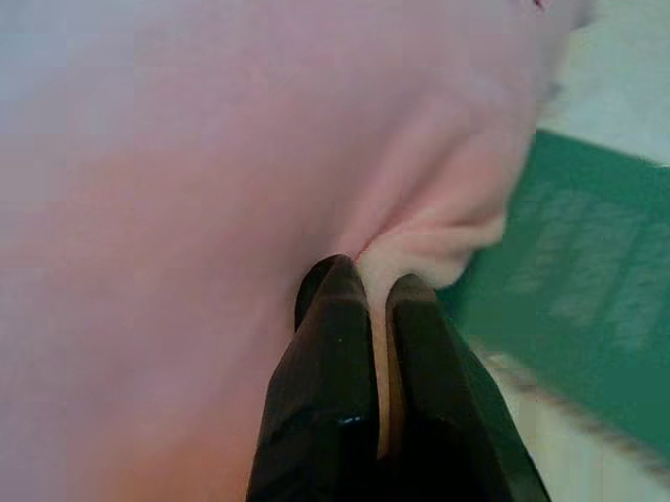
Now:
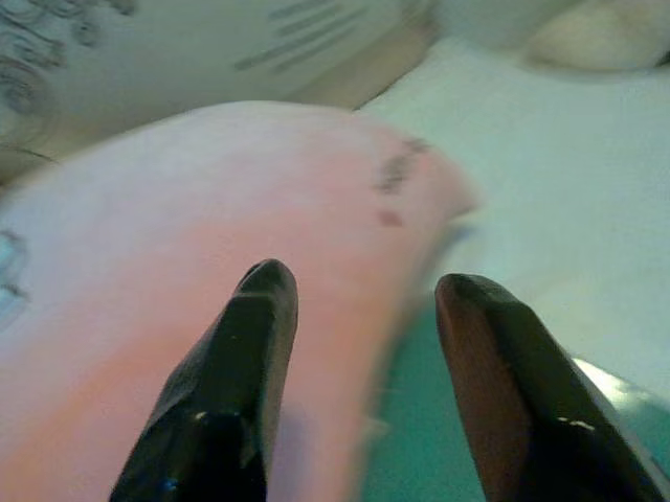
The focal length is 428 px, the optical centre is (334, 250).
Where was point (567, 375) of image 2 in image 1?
on the gripper
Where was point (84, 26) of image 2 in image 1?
out of view
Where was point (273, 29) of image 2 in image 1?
out of view
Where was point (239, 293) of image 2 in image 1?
on the gripper
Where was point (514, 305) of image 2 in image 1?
on the gripper
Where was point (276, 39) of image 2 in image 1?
out of view
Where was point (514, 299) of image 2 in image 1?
on the gripper
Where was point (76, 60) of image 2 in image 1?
out of view
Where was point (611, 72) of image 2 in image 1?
out of view
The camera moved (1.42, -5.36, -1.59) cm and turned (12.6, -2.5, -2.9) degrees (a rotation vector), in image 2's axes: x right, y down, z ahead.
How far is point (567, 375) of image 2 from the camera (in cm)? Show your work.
Same point in image 1: it moves with the camera, so can't triangulate
Estimated depth ~ 6.3 cm
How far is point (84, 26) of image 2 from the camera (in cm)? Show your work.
Same point in image 1: out of view, so can't triangulate
Estimated depth ~ 35.0 cm
